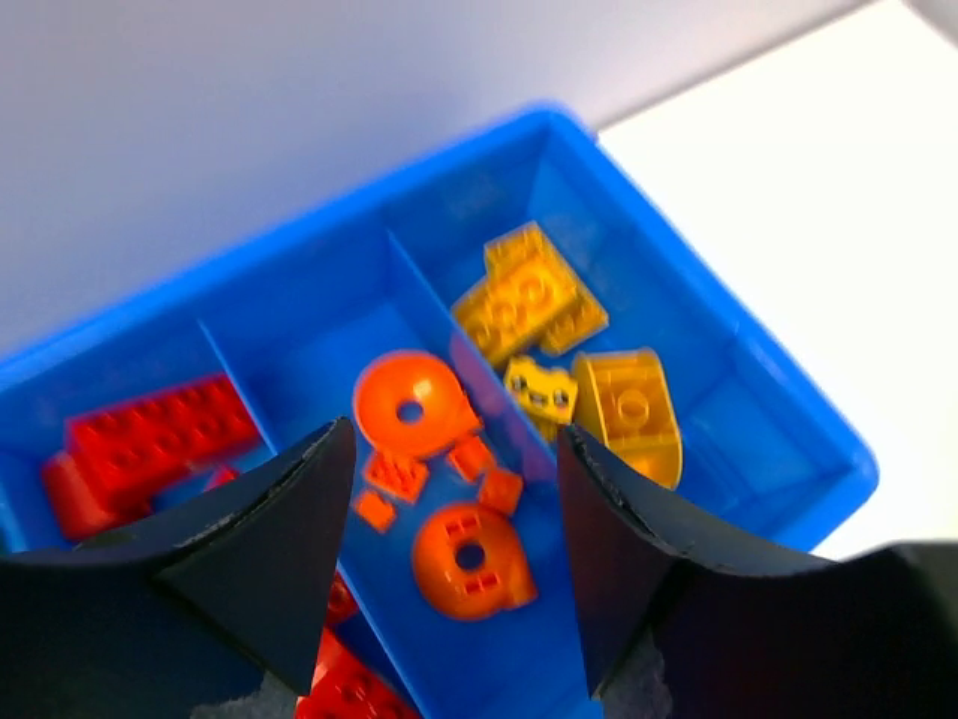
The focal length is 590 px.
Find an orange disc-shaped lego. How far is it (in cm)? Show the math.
Location: (410, 403)
Endpoints: (383, 357), (435, 453)
Apparent size = √((435 - 383)² + (453 - 357)²) = 109 px
Physical size ≈ 5.0 cm
Distance = focal length · physical size / apparent size = 590 · 5.0 / 109 = 27.1 cm
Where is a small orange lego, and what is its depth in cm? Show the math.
Location: (470, 456)
Endpoints: (457, 469), (486, 445)
Apparent size = √((486 - 457)² + (469 - 445)²) = 38 px
Physical size ≈ 1.7 cm
Distance = focal length · physical size / apparent size = 590 · 1.7 / 38 = 26.4 cm
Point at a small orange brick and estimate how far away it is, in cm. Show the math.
Location: (500, 490)
Endpoints: (492, 508), (510, 472)
Apparent size = √((510 - 492)² + (508 - 472)²) = 40 px
Physical size ≈ 1.8 cm
Distance = focal length · physical size / apparent size = 590 · 1.8 / 40 = 26.6 cm
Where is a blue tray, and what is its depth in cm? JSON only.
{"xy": [357, 280], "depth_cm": 26.2}
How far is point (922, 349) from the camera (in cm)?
32.2
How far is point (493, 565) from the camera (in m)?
0.240
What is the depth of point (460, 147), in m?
0.239
